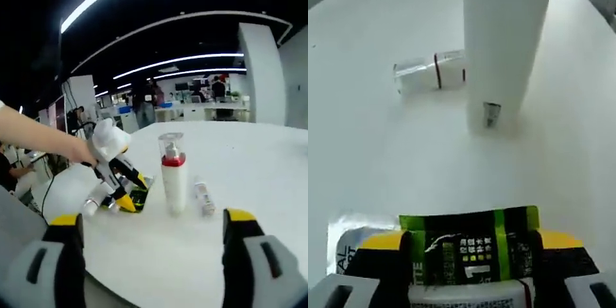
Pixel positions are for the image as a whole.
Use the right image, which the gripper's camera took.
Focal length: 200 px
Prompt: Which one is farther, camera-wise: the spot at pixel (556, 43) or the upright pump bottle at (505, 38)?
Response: the spot at pixel (556, 43)

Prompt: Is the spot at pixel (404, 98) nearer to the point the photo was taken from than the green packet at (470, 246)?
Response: no

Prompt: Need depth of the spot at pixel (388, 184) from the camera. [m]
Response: around 0.148 m

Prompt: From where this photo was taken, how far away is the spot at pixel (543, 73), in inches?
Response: around 8.0 in

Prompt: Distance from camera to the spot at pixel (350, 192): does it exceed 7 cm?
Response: yes

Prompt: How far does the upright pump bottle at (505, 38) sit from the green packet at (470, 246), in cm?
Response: around 10.4 cm

